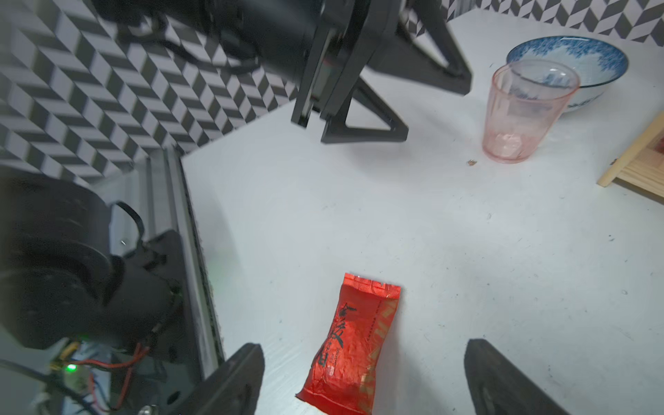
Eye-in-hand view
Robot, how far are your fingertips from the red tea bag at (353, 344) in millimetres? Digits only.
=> 88
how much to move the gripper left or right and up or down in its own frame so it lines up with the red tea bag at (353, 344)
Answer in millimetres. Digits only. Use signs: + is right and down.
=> 4, 70
